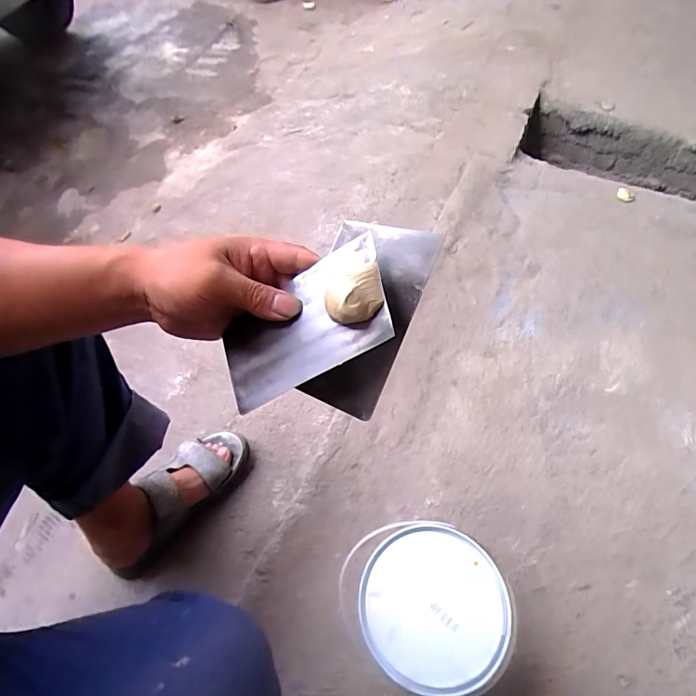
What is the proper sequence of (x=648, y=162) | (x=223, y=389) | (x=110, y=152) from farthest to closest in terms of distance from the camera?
(x=110, y=152) > (x=648, y=162) > (x=223, y=389)

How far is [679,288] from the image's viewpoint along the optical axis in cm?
85.4

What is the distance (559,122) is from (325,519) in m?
1.29

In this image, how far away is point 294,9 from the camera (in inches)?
74.21

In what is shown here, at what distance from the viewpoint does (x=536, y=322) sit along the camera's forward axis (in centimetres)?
84.0

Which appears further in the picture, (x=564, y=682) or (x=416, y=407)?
(x=416, y=407)

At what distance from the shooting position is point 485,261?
3.056 feet

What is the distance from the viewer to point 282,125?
1470 millimetres

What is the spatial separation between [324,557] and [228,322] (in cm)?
44.6

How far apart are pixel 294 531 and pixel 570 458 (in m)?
0.44

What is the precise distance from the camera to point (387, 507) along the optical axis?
2.226 ft

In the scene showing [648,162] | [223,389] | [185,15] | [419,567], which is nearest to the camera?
[419,567]

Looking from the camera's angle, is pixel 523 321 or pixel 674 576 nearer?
pixel 674 576

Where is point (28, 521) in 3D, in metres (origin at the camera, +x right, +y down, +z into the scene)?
(-0.565, 0.306, 0.772)

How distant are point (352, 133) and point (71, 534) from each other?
116.8cm

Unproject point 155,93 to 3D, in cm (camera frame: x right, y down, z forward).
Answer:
(-77.2, -101.8, 175.5)

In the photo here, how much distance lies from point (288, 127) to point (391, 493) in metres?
1.27

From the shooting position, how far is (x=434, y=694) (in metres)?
0.41

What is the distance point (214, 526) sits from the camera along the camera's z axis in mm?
677

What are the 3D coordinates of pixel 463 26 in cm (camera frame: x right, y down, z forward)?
(41.0, -113.3, 155.0)

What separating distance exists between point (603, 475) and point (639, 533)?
0.09m

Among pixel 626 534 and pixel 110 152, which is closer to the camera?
pixel 626 534

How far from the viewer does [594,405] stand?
0.73 meters
